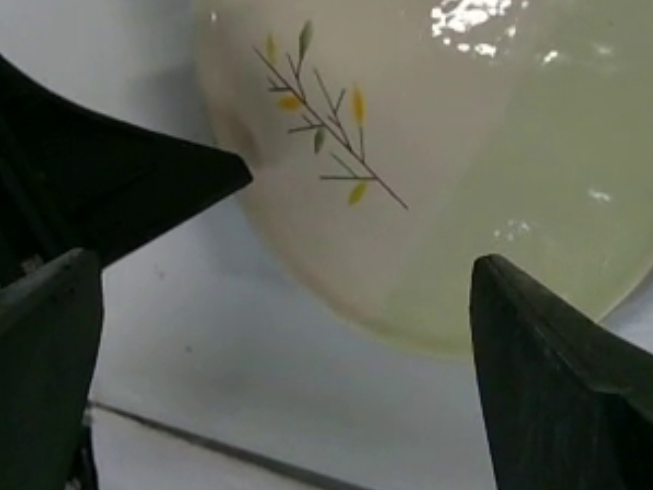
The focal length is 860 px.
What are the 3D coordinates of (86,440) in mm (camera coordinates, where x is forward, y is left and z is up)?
(521, 143, -115)

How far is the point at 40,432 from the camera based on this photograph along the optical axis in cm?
11.8

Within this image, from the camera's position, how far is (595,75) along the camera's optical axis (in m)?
0.232

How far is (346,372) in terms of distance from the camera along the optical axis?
0.349 meters

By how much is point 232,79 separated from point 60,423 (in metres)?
0.240

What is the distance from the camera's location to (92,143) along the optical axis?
0.303 m

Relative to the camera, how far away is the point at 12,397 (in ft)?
0.350

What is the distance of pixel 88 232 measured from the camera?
0.300 m

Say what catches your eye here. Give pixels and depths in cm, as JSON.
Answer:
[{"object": "plate", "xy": [472, 12], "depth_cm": 25.6}]

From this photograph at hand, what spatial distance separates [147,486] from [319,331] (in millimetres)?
190

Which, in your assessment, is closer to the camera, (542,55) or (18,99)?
(542,55)

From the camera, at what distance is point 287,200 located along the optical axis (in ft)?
1.109

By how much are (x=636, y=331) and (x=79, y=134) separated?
0.195 meters

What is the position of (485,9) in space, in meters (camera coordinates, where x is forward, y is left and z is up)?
(0.253, -0.048, 0.071)

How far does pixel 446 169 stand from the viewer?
0.278 meters

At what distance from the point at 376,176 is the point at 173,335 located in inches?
7.06

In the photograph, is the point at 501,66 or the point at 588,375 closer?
the point at 588,375
